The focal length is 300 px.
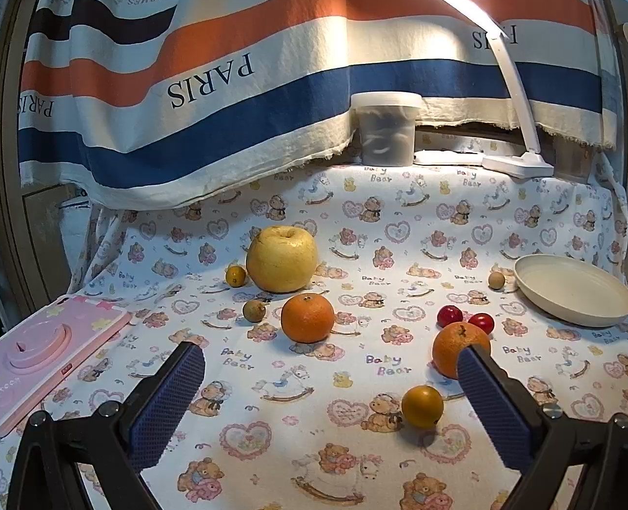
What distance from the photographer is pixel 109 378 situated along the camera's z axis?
213mm

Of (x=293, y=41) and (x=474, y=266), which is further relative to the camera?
(x=474, y=266)

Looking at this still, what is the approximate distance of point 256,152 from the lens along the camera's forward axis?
0.359 metres

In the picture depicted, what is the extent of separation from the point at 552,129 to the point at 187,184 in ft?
1.824

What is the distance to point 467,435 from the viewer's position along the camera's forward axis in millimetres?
155

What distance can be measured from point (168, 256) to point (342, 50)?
404 mm

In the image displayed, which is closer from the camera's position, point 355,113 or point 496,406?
point 496,406

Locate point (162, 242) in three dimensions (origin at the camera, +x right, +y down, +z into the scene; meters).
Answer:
(-0.247, -0.021, 0.444)

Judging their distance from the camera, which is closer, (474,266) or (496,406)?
(496,406)

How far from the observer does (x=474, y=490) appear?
0.377ft

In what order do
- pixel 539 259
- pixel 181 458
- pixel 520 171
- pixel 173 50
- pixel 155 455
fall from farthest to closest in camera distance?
1. pixel 539 259
2. pixel 520 171
3. pixel 173 50
4. pixel 181 458
5. pixel 155 455

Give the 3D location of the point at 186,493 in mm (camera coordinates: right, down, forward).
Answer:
(-79, 142, 125)

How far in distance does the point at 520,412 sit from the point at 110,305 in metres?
0.439

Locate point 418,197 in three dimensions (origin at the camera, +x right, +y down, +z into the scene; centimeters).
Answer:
(14.3, -8.0, 38.8)

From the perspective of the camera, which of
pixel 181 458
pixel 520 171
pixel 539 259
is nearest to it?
pixel 181 458

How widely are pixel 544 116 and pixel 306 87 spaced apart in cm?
37.1

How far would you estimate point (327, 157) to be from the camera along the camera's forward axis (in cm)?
37.4

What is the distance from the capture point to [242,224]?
1.423 feet

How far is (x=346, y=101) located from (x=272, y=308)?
0.288m

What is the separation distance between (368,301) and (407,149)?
0.727ft

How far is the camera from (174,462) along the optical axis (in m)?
0.145

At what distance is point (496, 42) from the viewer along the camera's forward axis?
28.7 cm

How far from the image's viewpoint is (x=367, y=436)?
0.170m
